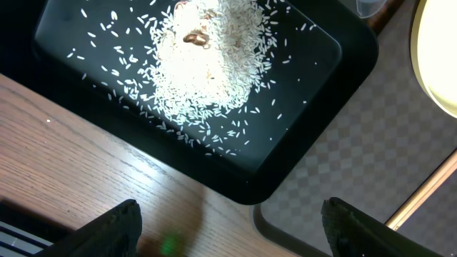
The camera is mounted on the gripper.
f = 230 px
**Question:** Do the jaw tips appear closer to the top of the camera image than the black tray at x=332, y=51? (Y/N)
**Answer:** N

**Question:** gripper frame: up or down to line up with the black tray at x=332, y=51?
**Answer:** up

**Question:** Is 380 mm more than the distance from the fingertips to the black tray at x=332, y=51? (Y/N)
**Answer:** Y

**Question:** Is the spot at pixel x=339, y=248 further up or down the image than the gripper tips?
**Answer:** down

